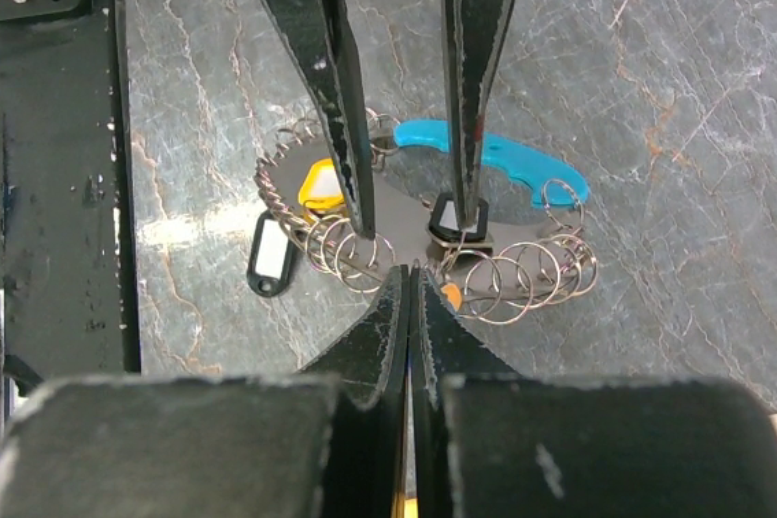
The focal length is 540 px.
(1) Which side of centre would the black tag near (x=267, y=254) appear on in a copy of this photo wrongly mirrored left-to-right twice, left or right?
(a) right
(b) left
Solution: (b) left
(2) Would cropping away the right half of this picture keep the black tag near (x=267, y=254) in view?
(a) no
(b) yes
Solution: (b) yes
